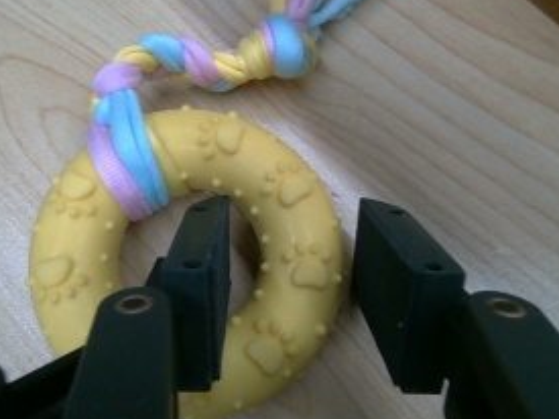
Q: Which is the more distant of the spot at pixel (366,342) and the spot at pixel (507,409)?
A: the spot at pixel (366,342)
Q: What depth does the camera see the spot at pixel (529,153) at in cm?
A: 12.2 centimeters
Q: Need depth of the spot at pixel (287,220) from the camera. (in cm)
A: 8.8 centimeters
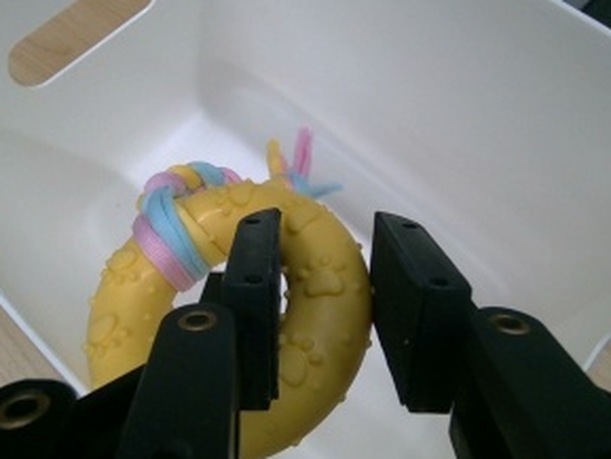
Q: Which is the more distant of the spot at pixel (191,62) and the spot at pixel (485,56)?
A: the spot at pixel (191,62)
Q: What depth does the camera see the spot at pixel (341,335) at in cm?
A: 9.2 centimeters
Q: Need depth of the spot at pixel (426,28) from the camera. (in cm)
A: 19.2 centimeters
